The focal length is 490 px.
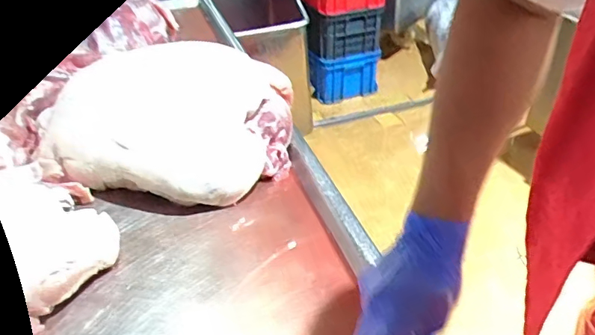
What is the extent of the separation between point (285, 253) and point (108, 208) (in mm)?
279

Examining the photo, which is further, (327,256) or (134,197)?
(134,197)

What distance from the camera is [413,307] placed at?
0.406m

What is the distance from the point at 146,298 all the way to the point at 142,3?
2.933 feet

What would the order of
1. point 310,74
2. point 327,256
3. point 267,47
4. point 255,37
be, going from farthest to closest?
1. point 310,74
2. point 267,47
3. point 255,37
4. point 327,256

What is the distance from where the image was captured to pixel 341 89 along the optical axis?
2.516 meters

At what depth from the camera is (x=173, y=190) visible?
699 mm

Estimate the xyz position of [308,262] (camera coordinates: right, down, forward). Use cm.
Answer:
(1.4, 12.1, 62.8)

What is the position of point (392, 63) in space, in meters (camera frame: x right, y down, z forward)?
(0.542, -0.598, 2.820)

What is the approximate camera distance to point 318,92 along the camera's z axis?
240.0cm

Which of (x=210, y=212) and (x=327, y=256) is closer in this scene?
(x=327, y=256)

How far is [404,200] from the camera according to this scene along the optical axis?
81.49 inches

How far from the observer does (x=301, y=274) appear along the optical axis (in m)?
0.614

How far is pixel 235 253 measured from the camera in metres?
0.656

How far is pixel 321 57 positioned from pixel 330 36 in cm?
10.9

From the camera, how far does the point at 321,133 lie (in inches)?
93.74

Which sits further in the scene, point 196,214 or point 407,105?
point 407,105

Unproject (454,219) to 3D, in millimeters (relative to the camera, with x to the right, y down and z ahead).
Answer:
(139, 46, 435)

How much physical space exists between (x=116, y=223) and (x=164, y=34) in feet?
2.275

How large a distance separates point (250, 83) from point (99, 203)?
0.300 m

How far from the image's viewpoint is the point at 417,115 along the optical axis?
8.725ft

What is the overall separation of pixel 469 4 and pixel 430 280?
0.728 feet

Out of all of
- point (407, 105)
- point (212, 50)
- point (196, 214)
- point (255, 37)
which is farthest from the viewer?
point (407, 105)
